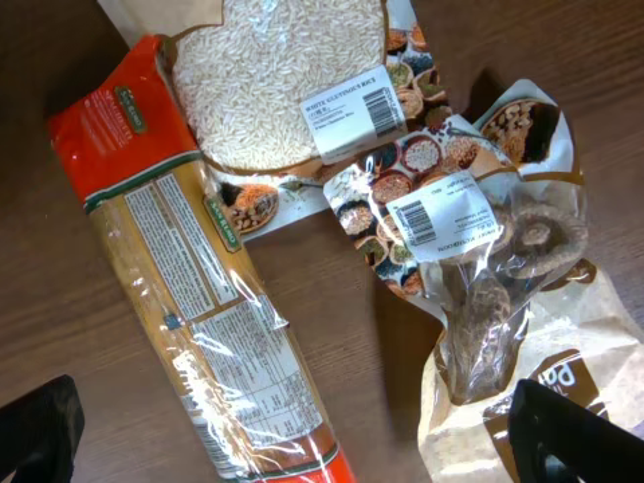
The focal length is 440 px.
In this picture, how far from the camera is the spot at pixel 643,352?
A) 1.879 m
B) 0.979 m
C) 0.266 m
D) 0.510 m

C)

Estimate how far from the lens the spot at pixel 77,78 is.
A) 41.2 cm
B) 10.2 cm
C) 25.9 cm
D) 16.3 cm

C)

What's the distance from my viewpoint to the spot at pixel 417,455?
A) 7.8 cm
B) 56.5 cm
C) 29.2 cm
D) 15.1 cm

C)

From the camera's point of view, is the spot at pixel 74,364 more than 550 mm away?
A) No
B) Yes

A)

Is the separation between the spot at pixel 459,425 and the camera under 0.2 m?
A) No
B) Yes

A)

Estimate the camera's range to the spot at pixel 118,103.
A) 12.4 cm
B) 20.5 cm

B)

